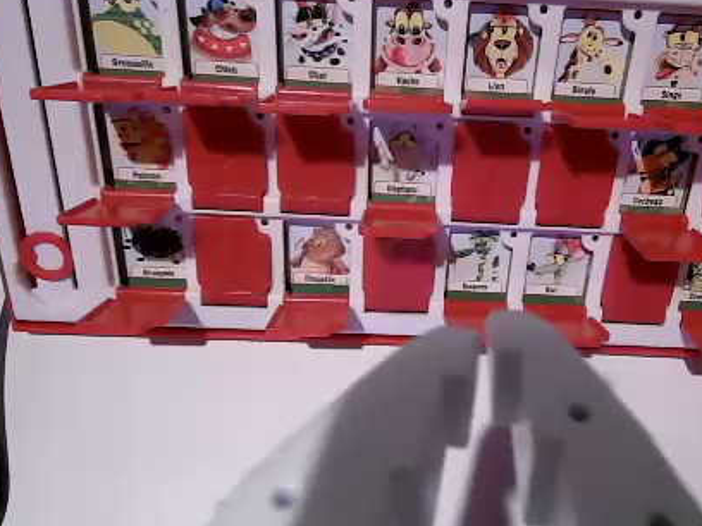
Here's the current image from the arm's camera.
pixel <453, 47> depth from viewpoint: 0.201 m
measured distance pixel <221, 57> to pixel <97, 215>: 0.069 m
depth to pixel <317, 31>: 0.204 m
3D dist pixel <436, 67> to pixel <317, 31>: 0.042 m
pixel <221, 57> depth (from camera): 0.212 m
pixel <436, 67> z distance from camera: 0.204 m
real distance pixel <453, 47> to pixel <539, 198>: 0.062 m
